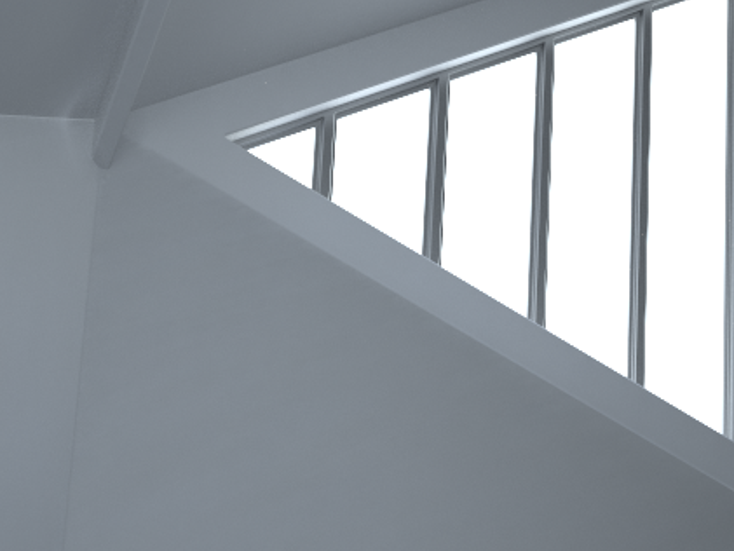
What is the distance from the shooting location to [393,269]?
15.2 metres

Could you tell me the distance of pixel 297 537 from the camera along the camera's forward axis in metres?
14.3

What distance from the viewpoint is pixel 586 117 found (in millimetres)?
17384

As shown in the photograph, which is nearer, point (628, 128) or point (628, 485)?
point (628, 485)

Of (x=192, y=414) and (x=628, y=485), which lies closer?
(x=192, y=414)

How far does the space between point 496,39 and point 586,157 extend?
6.09ft

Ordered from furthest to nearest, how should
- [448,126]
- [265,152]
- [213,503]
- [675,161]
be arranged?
[675,161] > [448,126] > [265,152] > [213,503]

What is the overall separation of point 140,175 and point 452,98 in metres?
3.94

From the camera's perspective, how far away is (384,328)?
15076 mm

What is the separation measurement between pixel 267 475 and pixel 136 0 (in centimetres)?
443

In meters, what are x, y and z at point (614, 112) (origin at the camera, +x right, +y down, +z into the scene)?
(2.77, -1.82, 17.56)

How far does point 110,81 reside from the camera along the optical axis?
13.7 m

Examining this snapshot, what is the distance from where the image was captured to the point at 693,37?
719 inches

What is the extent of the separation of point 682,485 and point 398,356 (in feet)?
11.5

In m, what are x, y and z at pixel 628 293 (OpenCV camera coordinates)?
(2.87, 0.21, 17.12)

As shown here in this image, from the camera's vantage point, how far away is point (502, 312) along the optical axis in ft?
51.5

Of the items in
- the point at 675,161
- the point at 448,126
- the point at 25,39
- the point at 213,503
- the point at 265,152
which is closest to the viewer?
the point at 25,39

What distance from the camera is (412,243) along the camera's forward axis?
16115 mm

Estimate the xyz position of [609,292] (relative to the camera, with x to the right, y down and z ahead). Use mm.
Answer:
(2653, 187, 17060)

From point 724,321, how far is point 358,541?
18.1ft

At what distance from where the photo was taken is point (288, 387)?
1451 centimetres

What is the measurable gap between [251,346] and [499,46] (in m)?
4.44

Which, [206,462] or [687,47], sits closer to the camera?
[206,462]
